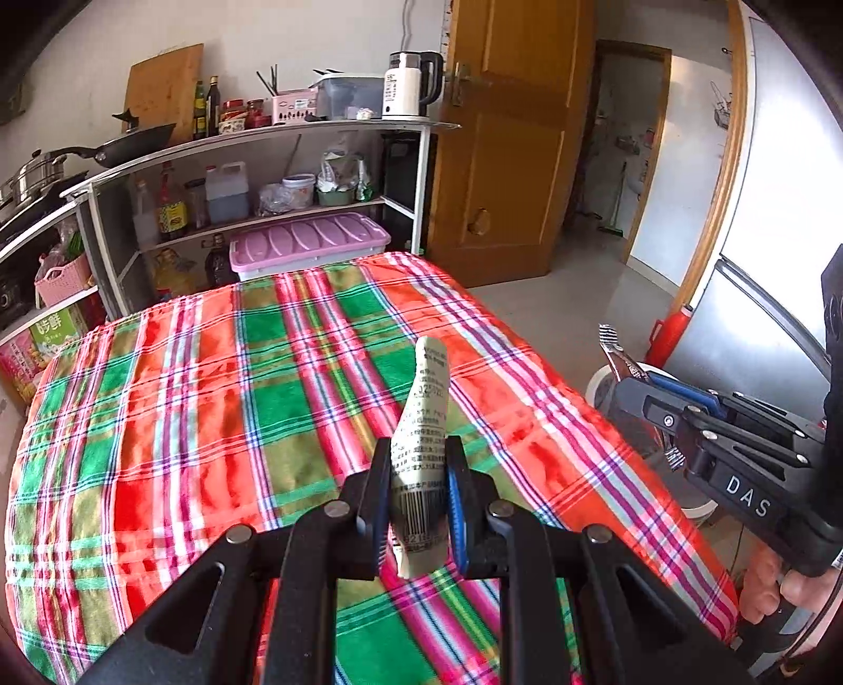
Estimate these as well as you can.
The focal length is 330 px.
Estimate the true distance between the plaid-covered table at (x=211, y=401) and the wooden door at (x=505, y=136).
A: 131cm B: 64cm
A
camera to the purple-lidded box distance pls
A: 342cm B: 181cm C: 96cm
C
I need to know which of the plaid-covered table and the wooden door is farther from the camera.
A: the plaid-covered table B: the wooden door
B
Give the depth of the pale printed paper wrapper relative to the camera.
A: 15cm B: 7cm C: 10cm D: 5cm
C
